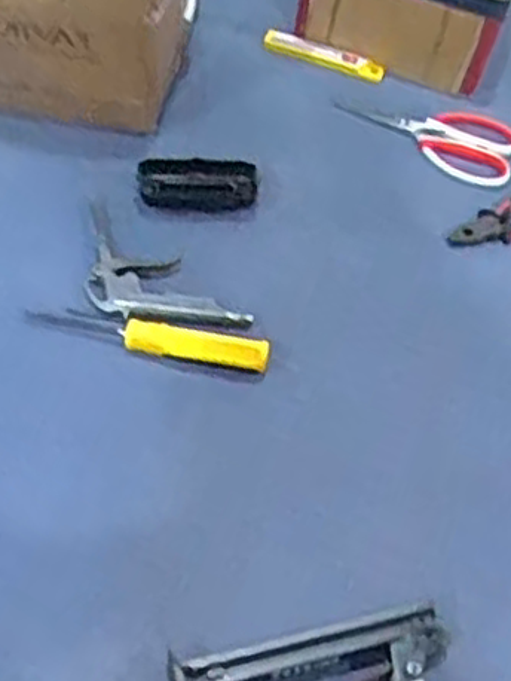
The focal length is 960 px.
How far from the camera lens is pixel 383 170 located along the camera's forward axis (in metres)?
0.960

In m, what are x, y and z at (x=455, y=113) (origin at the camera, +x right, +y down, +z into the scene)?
(0.212, -0.240, 1.010)

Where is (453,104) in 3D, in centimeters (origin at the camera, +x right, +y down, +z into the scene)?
(21.3, -25.3, 102.4)

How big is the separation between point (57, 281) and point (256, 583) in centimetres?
29.6

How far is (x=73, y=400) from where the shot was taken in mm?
758

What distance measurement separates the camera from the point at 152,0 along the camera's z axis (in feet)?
2.698

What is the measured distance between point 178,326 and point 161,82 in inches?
10.83

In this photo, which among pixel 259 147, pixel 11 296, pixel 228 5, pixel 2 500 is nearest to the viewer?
pixel 2 500

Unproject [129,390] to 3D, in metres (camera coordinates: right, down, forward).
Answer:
(-0.101, 0.040, 0.767)

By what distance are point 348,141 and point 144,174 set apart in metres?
0.224

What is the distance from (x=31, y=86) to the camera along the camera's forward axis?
0.895 metres

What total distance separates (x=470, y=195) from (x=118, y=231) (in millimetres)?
354

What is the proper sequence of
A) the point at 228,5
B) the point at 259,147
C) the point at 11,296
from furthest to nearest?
the point at 228,5 → the point at 259,147 → the point at 11,296

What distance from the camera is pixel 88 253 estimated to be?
81.9cm

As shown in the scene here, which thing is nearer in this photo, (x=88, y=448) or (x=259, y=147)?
(x=88, y=448)

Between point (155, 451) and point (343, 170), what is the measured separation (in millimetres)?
360

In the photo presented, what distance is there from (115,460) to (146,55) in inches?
14.70

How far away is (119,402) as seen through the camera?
0.764m

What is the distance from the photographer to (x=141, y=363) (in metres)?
0.769

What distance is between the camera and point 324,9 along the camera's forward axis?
108.3 cm

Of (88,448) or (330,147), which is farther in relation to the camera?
(330,147)

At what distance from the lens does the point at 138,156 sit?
88.4 centimetres

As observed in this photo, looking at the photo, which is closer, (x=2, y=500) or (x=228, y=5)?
(x=2, y=500)
